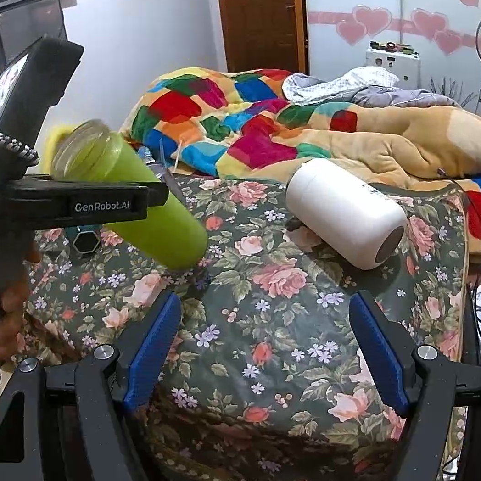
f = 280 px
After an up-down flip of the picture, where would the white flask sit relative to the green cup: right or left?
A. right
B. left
A.

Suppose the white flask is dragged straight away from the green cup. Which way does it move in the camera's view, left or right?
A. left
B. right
B.

